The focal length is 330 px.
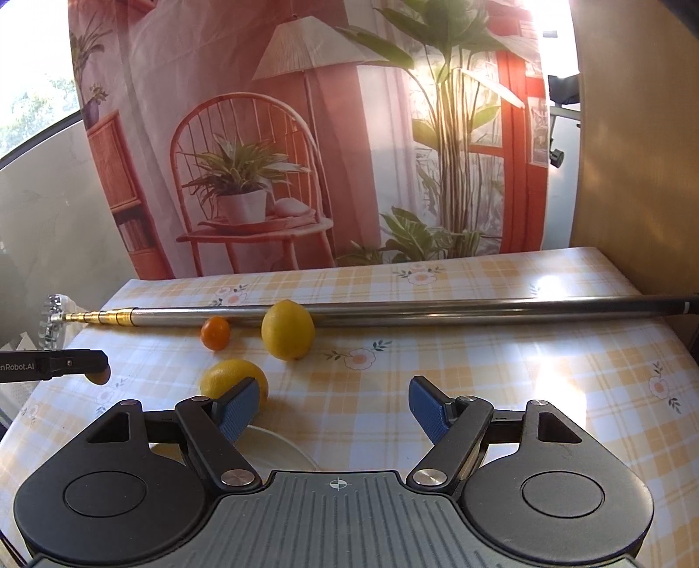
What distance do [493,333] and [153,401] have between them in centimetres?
37.9

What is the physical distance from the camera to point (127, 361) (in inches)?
14.95

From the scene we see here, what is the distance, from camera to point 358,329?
1.190ft

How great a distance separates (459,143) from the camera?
56.6 cm

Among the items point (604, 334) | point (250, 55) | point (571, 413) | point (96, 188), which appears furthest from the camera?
point (96, 188)

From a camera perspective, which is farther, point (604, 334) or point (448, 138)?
point (448, 138)

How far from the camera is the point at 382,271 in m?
0.463

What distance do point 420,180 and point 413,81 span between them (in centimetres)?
21.6

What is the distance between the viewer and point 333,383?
0.305 metres

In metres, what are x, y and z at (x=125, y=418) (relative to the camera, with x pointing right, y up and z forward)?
(-0.058, -0.032, 0.073)

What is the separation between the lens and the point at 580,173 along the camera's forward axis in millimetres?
406

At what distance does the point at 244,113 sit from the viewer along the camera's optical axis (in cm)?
62.0

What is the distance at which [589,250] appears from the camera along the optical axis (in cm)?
41.9

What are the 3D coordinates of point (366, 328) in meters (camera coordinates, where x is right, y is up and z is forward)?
(0.035, -0.026, 0.360)

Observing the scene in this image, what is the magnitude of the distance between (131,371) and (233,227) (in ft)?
1.767

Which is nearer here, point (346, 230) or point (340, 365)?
point (340, 365)

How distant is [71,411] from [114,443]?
40.2 centimetres

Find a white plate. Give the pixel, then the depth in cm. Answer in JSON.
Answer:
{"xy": [280, 449], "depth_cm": 22.8}

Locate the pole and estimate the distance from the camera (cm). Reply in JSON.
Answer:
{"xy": [437, 308], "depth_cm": 33.2}
